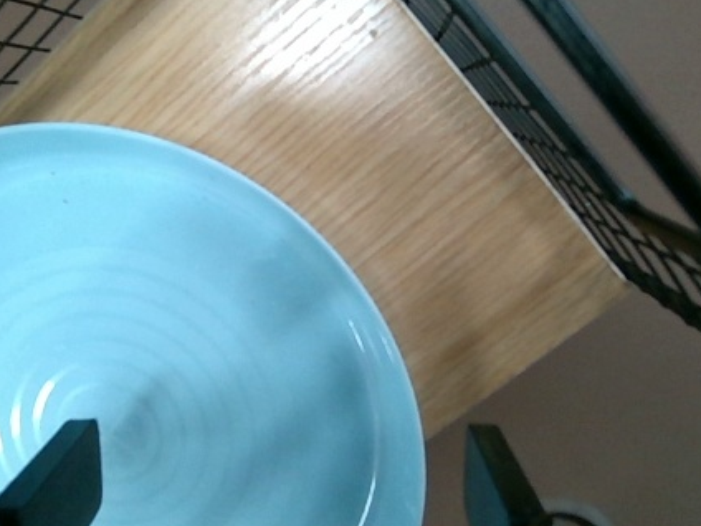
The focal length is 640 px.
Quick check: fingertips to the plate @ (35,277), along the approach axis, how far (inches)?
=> Around 0.8 inches.
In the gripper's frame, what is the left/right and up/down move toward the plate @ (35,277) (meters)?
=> 0.072 meters left, 0.039 meters up.
